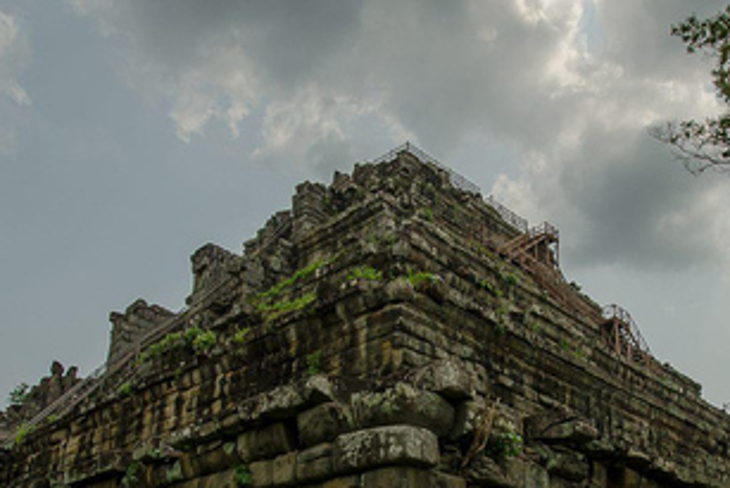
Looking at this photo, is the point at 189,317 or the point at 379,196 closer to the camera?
the point at 379,196

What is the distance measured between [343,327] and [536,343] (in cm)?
343

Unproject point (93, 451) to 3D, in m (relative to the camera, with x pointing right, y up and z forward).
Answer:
(-5.22, -4.07, 15.89)

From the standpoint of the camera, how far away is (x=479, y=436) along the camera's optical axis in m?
6.96

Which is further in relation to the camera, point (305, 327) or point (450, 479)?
point (305, 327)

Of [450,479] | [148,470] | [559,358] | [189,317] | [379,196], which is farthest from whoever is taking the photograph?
[189,317]

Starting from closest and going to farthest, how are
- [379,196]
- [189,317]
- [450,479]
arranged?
[450,479] → [379,196] → [189,317]

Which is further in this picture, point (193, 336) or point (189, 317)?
point (189, 317)

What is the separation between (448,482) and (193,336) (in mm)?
8365

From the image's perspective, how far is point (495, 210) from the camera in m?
23.7

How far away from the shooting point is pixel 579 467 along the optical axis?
8083 mm

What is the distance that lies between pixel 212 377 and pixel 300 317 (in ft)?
7.96

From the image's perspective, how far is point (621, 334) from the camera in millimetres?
19394

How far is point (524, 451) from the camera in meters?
7.57

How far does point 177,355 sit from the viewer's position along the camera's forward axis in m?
14.7

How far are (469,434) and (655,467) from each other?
327 cm

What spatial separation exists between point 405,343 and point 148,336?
13870 millimetres

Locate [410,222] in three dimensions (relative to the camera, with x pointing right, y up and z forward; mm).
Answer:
(832, 322, 14612)

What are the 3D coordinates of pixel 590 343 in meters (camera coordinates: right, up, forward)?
(4.51, -2.03, 15.93)

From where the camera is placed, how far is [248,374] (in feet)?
40.7

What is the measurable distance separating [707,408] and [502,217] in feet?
25.4

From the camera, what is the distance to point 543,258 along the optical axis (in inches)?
904

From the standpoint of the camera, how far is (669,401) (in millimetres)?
17082
